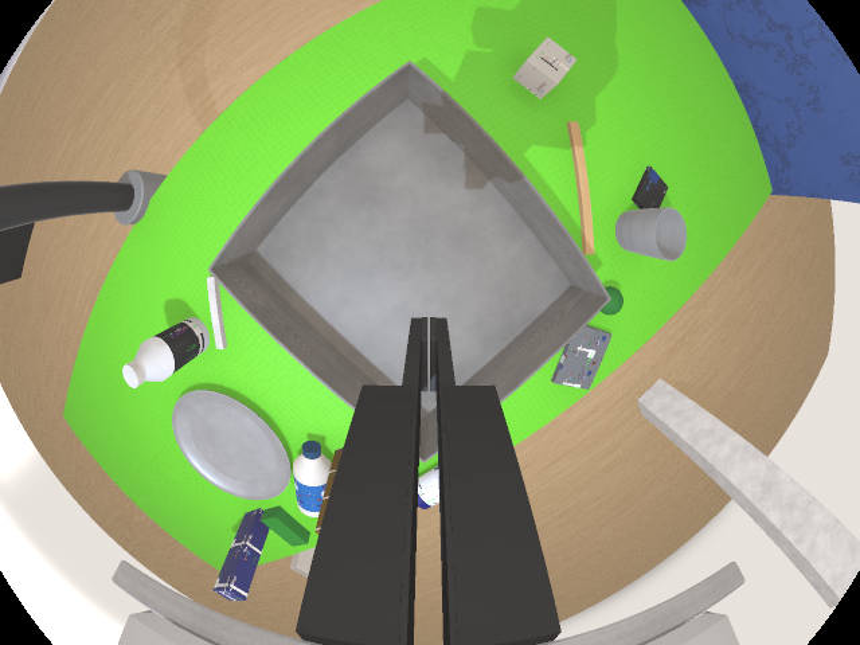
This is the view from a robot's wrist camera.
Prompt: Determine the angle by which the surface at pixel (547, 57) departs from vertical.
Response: 90 deg

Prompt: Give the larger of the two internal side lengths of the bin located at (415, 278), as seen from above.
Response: 33.7 cm

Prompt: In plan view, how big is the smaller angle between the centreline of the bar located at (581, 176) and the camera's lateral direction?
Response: 82 deg

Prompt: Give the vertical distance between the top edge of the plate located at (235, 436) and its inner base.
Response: 1.6 cm

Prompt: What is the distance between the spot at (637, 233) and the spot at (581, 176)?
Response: 11.0 cm

